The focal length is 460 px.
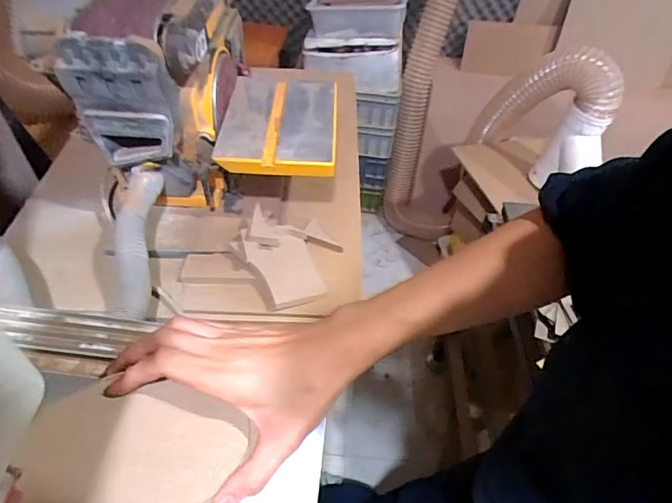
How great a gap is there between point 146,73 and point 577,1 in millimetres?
1905

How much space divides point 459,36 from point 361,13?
0.564 m

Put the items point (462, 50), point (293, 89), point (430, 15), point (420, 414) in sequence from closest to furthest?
point (293, 89), point (420, 414), point (430, 15), point (462, 50)

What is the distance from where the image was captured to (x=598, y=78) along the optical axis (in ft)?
3.939

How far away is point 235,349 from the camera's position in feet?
1.023

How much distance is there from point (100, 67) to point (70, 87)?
48mm

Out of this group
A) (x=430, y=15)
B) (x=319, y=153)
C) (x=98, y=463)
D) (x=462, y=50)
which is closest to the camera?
(x=98, y=463)

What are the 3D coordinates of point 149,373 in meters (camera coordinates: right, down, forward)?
(-0.123, 0.080, 0.301)

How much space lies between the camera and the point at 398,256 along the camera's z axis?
1.851 meters

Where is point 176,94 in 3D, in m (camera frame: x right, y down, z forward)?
(-0.198, -0.195, 0.571)

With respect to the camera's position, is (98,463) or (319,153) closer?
(98,463)

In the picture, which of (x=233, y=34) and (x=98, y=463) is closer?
(x=98, y=463)

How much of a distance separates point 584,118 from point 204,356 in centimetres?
130.6

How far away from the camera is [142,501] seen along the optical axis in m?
0.275

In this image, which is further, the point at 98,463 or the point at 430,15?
the point at 430,15

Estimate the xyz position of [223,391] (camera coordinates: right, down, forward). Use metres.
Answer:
(-0.072, 0.090, 0.294)

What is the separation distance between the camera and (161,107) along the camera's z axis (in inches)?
21.35

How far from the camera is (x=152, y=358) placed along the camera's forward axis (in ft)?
1.009

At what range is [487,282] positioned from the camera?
348mm

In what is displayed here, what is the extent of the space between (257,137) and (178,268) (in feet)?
0.679

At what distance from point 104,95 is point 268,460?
1.492 ft

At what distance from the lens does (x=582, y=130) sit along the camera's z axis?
1.286m

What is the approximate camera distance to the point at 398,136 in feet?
5.810
